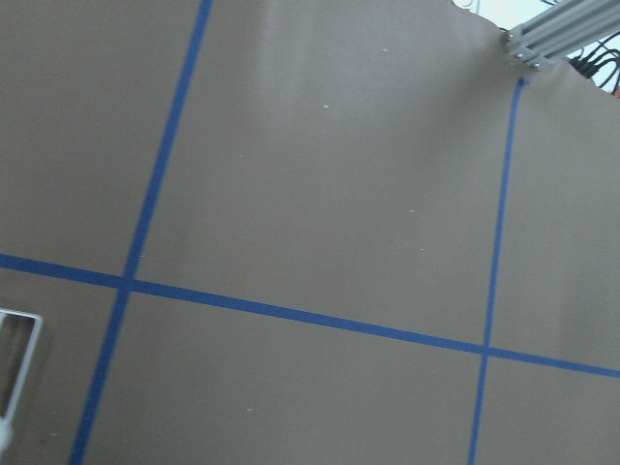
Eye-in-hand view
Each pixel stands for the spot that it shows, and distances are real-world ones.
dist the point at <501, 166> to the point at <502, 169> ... 0.4 centimeters
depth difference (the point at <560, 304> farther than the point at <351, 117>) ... 11.5 centimeters
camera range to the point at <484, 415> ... 51.9 centimeters
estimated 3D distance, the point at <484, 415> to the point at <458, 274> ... 16.5 centimeters
